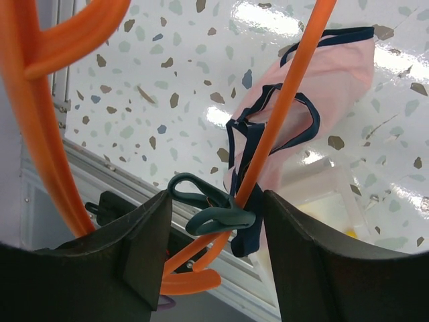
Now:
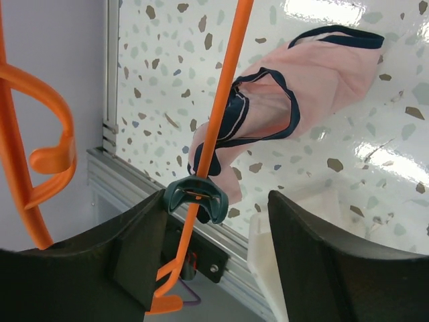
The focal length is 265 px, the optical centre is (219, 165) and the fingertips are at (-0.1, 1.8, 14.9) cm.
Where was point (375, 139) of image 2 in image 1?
[379, 116]
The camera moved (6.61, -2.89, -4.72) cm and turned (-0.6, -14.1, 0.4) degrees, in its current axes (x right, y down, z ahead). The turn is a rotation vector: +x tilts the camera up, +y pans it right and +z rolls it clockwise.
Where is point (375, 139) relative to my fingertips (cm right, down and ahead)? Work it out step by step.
Same point in image 1: (379, 116)
Lens distortion: small
Corrected for the turn = (379, 116) rotated by (0.6, 14.1, -0.4) degrees = (486, 101)
Shift in x = 486 - 375 = 111 px
Pixels from centre = 486 - 219 = 267 px
Depth = (focal length * move right - pixels from centre * move ahead) / shift = (265 * 6.61 - 267 * (-4.72)) / 111 = (1751.65 - (-1260.24)) / 111 = 3011.89 / 111 = 27.1 cm
Right of the camera ~ 16.2 cm
Down from the camera ~ -2.6 cm
From the fingertips = (right, down, depth) - fingertips = (16.2, -2.6, 27.1) - (-0.1, 1.8, 14.9) = (16.3, -4.4, 12.2) cm
Between the fingers? no
